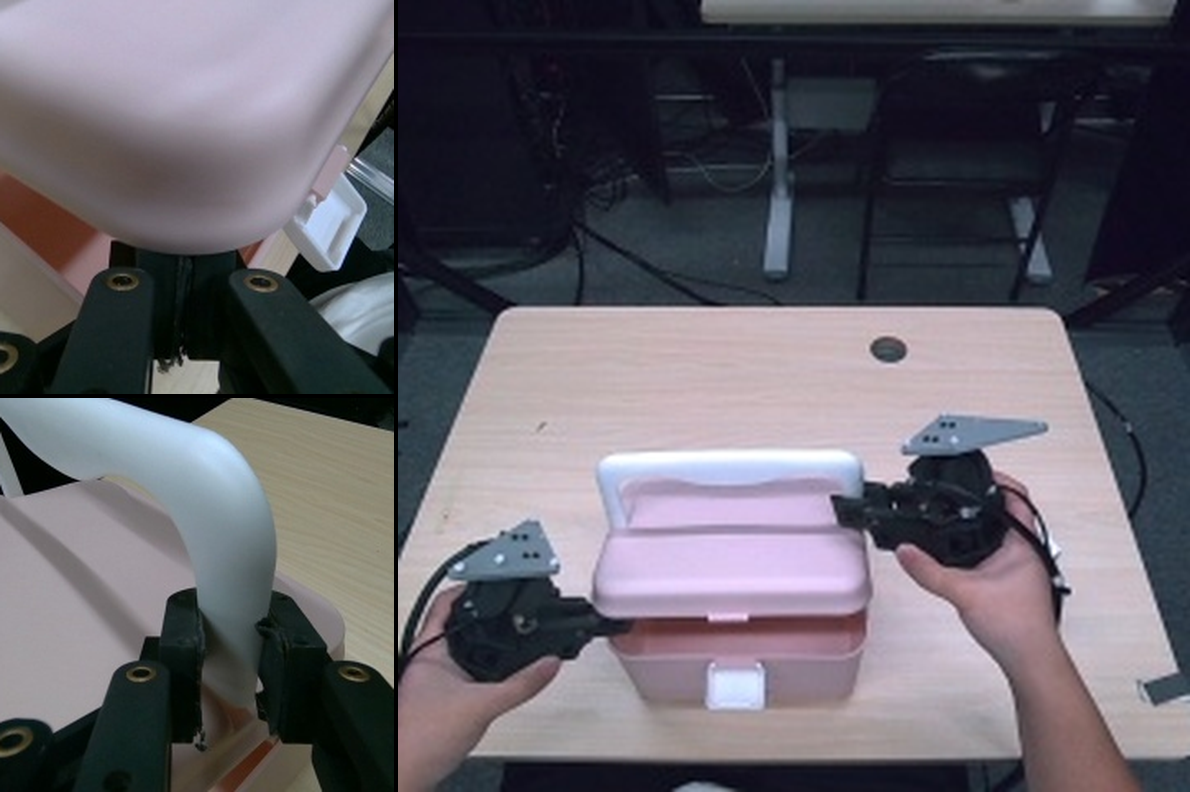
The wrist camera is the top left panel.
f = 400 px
Query: Along the viewing direction, how far away is the lid near column 158, row 102? I need it in mm. Tell me briefly.
Result: The lid near column 158, row 102 sits about 68mm away.
Query: Compute the norm of the vector from point column 300, row 314 to the lid near column 158, row 102. I need it in mm. Tell me briefly.
Result: Roughly 42mm in a straight line.
Query: camera-to-point column 338, row 293 minus camera-to-point column 300, row 314? I need it in mm. Tell me briefly.
Result: Point column 338, row 293 is farther by 285mm.
Query: How far is point column 223, row 38 from me, looking through this camera? I need it in mm. Tell me briefly.
Result: Around 71mm.
Query: What depth would a depth sensor at the camera report for point column 271, row 142? I need it in mm. Tell me briefly.
Result: Its depth is about 77mm.
Query: Under 900mm from the camera, point column 387, row 151? Answer yes or no.
Result: no
Query: Is point column 327, row 256 more remote from the camera than point column 235, row 133? Answer yes or no.
Result: yes
Query: how far away is point column 387, row 151 from point column 338, row 293
I need it in mm. Tell me briefly.
Result: Around 1314mm, point to point.
